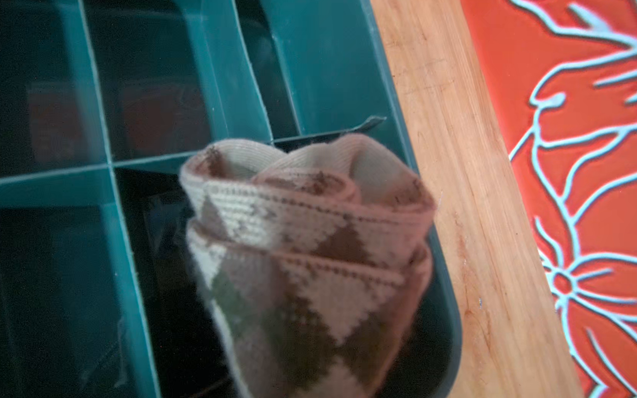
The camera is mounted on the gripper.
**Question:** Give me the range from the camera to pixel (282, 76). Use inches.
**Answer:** Somewhere near 7.6 in.

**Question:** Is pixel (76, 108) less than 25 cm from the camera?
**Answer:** Yep.

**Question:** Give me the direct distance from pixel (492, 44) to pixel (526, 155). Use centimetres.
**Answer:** approx 14.2 cm

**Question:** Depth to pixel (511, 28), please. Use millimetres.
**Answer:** Roughly 331 mm from the viewpoint.

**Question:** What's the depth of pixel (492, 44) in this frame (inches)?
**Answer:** 13.8 in, roughly.

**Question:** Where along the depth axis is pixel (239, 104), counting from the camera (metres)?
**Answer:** Roughly 0.139 m from the viewpoint.

